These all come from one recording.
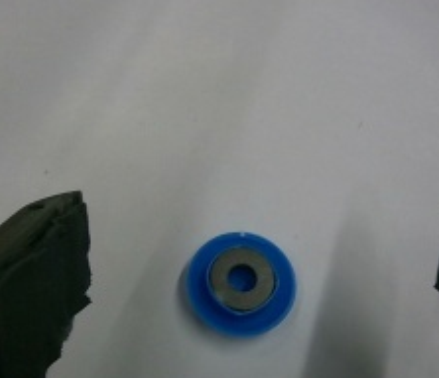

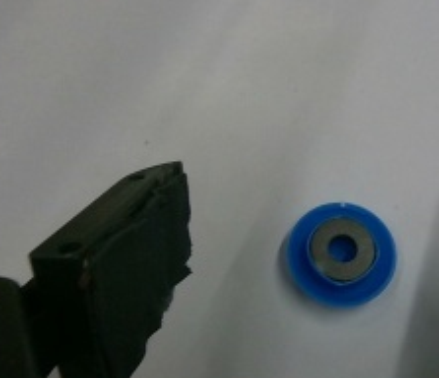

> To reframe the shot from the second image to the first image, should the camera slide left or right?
right
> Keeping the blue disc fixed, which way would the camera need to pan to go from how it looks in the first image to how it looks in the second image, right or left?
left
